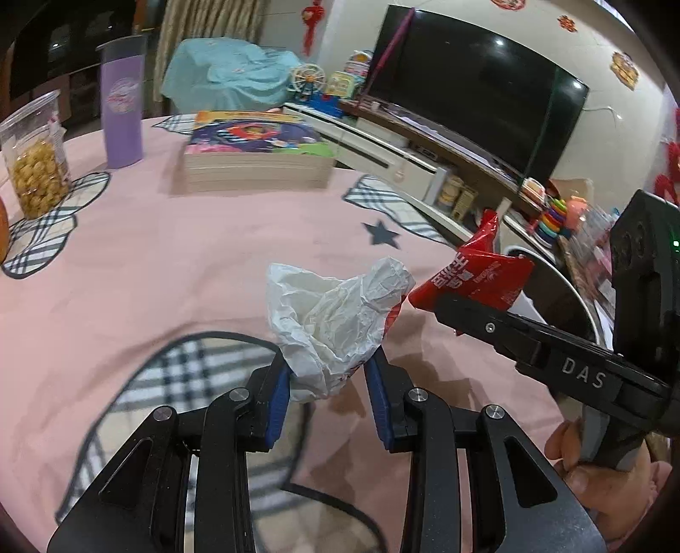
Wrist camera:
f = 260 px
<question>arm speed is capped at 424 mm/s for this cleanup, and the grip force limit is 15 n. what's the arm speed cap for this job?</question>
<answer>424 mm/s</answer>
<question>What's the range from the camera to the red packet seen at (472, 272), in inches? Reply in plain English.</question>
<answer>Close to 5.0 in.</answer>
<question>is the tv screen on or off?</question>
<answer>the tv looks off, its screen is just dark.</answer>
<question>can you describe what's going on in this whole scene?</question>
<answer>a black gripper with blue tips is holding a crumpled white wrapper above a table with a pink cloth, and another black gripper on the right is by a red packet. there's a purple tumbler, a clear jar and some books on the table. behind it you can see a tv on a cluttered stand and a chair draped in light blue fabric.</answer>
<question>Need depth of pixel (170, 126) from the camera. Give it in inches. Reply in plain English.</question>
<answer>That's 15.1 in.</answer>
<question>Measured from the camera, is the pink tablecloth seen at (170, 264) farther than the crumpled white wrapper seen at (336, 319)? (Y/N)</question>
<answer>Y.</answer>
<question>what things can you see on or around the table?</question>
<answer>there's a purple tumbler, a clear jar of yellowish bits, a stack of books, a white wrapper, a red packet, a bin and a tv.</answer>
